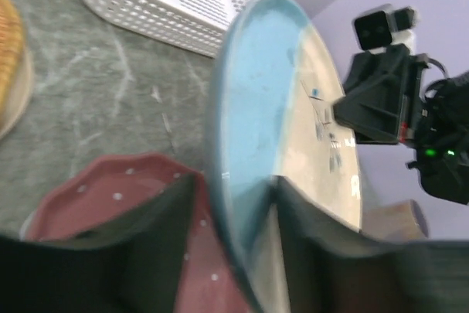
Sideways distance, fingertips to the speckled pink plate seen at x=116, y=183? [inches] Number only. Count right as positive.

-4.1

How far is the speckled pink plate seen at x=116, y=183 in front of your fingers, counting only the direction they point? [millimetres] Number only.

53

